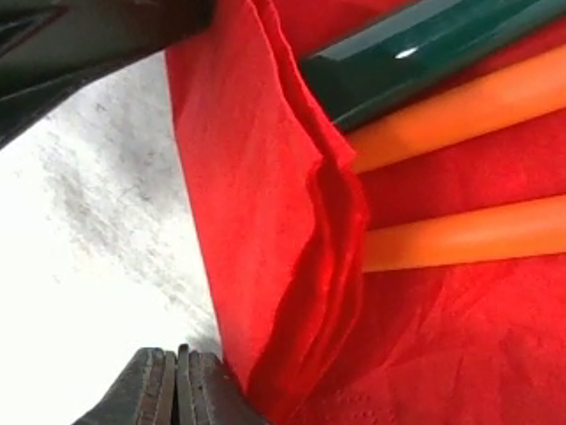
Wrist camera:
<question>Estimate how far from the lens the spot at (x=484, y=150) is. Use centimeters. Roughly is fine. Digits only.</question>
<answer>13</answer>
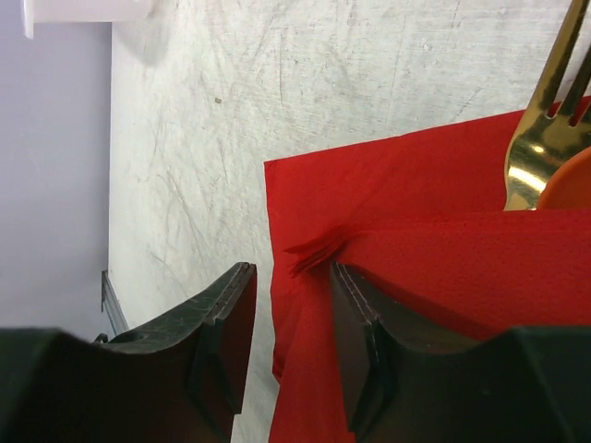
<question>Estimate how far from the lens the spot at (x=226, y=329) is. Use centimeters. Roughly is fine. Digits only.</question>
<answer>9</answer>
